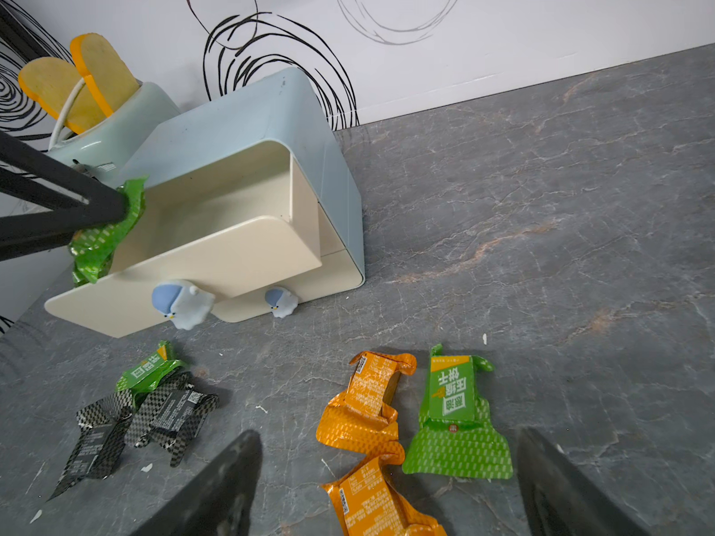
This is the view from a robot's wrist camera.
What two moves in the plane at right angles to the fingers would put the TCP in line with the green packet at 457,443? In mm, please. Roughly is fine. 43 millimeters to the right; 99 millimeters down
remaining fingertip advance to the orange packet at 359,425? In mm, please. Roughly is fine. ~86 millimeters
What is the remaining forward travel for the fingers to reach the green packet at 457,443? In mm, please. Roughly is fine. ~67 millimeters
Looking at the image, is the orange packet at 359,425 situated on the gripper's left or right? left
